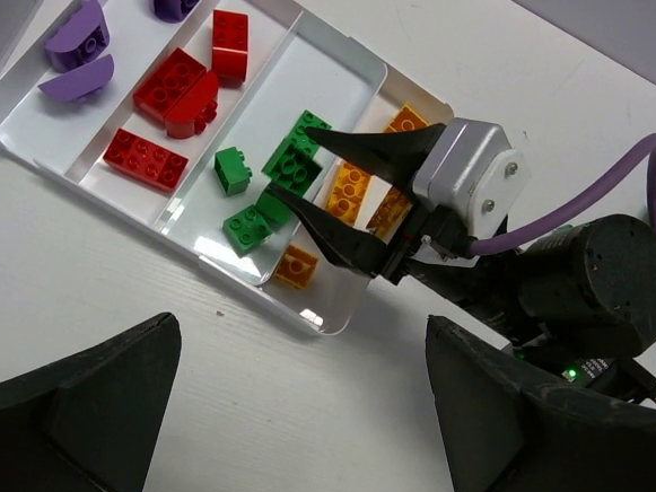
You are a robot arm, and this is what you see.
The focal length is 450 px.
Of the green lego at column 246, row 228 and the white tray at column 304, row 67, the manipulator's fingertips sit nearer to the green lego.
